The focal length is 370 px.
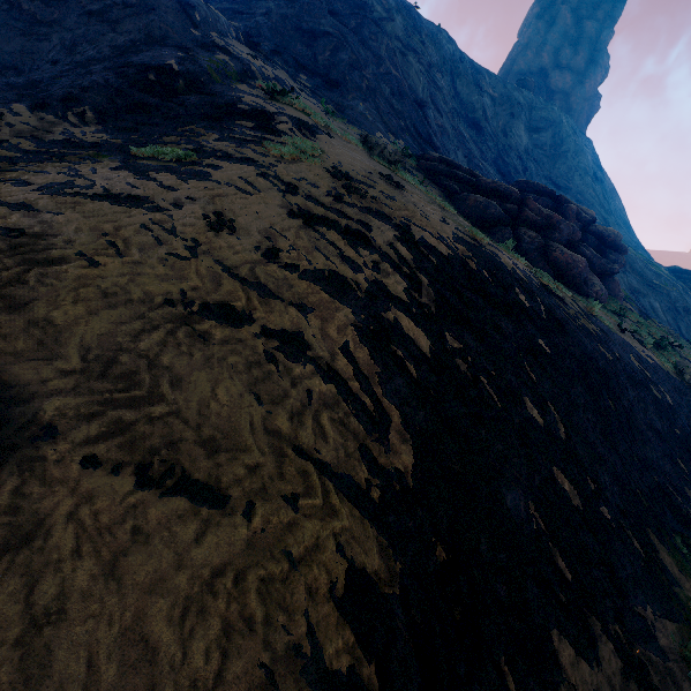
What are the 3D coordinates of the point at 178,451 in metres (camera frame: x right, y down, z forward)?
(-1.06, 0.67, 2.35)

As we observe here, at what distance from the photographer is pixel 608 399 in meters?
8.82

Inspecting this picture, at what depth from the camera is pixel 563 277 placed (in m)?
16.8

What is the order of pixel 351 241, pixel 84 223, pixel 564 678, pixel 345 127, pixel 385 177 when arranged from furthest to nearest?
pixel 345 127
pixel 385 177
pixel 351 241
pixel 84 223
pixel 564 678

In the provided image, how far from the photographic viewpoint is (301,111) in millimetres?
13060

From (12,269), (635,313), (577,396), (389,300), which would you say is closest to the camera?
(12,269)

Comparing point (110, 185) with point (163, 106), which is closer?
point (110, 185)

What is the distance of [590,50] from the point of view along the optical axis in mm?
60334

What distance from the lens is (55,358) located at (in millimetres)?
2577

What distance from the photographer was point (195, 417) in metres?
2.58

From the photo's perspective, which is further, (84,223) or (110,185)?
(110,185)

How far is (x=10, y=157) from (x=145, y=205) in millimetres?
4390

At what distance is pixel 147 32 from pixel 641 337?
24.0m

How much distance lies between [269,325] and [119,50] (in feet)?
53.9

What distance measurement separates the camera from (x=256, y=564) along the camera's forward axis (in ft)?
6.73

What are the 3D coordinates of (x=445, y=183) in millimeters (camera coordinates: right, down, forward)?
(4764, -7673, 17414)

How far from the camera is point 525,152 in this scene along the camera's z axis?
44910 millimetres

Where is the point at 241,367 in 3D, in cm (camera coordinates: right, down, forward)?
(-88, 18, 313)

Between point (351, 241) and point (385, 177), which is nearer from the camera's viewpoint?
point (351, 241)

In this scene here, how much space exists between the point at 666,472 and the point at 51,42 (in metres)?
25.0

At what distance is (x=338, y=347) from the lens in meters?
4.00

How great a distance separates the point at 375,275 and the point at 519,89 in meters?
57.2

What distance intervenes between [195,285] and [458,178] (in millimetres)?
17400
